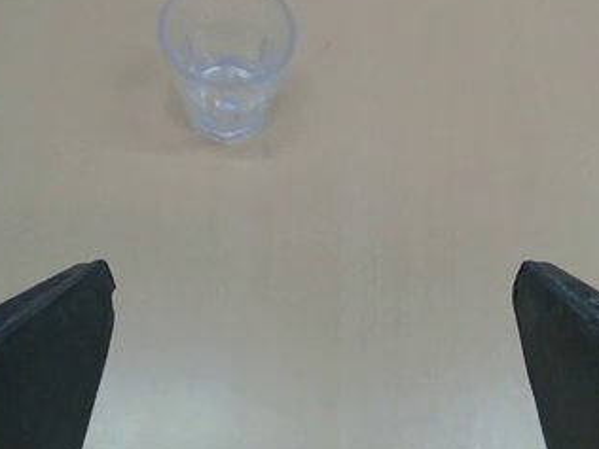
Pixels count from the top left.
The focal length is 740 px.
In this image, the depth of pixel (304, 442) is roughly thirty-five centimetres.
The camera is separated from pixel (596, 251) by forty centimetres.
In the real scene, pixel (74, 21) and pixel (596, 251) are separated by thirty-one centimetres, point to point.
